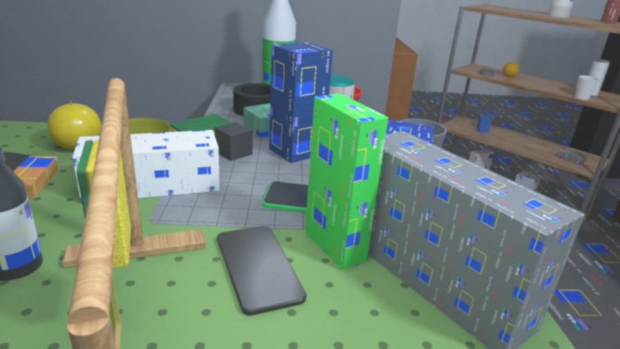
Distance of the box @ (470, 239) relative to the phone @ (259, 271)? roughly 23.6 centimetres
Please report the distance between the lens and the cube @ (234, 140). I'd say 79.1 centimetres.
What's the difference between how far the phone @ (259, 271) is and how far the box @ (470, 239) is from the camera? About 8.4 centimetres.
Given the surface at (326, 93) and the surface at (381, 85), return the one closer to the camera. The surface at (326, 93), by the look of it.
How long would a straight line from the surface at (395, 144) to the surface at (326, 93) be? About 29.1 centimetres, straight-line.
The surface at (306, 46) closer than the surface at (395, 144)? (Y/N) N
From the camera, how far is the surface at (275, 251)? Somewhere near 56.5 centimetres.
